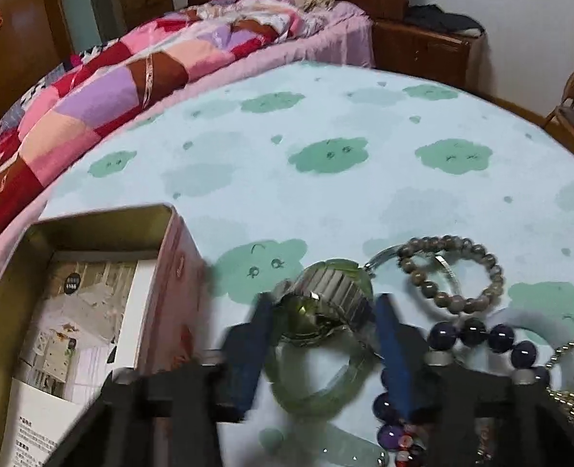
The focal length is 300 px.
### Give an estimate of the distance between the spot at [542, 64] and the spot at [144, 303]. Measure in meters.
1.932m

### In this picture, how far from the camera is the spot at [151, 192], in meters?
0.240m

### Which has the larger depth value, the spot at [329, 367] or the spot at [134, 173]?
the spot at [134, 173]

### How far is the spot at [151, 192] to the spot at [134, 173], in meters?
0.043m

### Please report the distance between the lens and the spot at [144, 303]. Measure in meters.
0.169m

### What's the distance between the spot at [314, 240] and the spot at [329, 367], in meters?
0.080m

